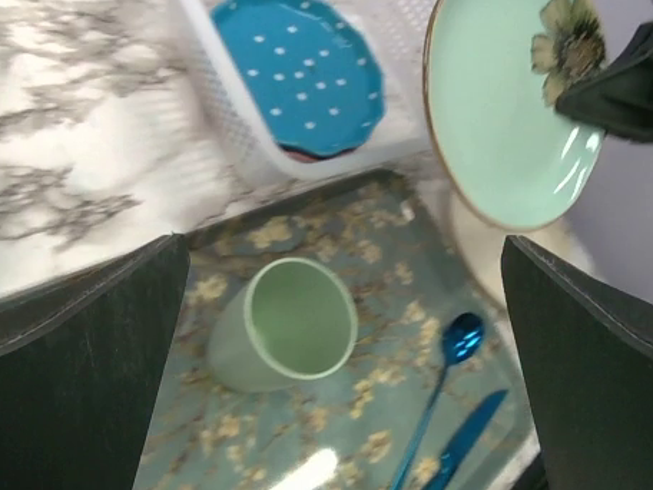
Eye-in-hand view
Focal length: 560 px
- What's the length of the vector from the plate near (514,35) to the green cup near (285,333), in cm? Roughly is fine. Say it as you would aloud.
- Twenty-seven centimetres
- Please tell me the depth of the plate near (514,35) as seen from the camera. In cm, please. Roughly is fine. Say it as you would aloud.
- Forty-one centimetres
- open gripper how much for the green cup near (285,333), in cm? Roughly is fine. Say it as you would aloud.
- Seven centimetres
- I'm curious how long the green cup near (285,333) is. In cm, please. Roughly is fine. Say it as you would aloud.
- Ten centimetres
